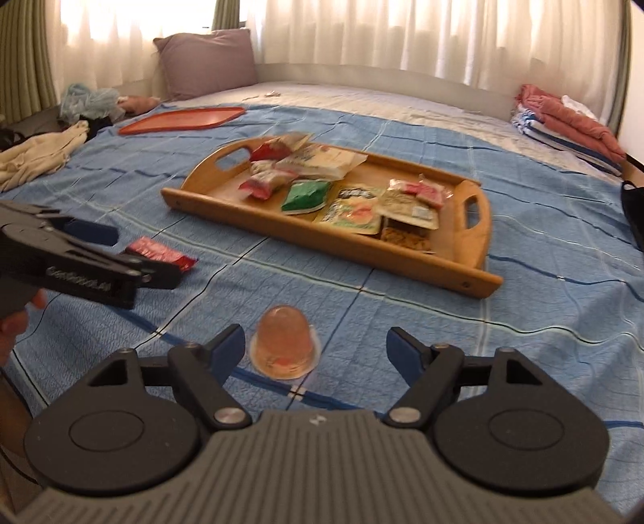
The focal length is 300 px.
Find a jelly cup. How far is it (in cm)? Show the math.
Position in the image: (287, 341)
Endpoints: (254, 331), (318, 357)
Size in pixels = sqrt((318 - 254)**2 + (357 - 331)**2) = 69 px
Actual size ~ 4.3 cm
Distance = focal length * actual size / size in pixels = 300 * 4.3 / 69 = 18.7 cm
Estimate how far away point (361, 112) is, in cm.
86.3
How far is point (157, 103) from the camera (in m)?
1.024
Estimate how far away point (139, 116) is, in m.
0.898
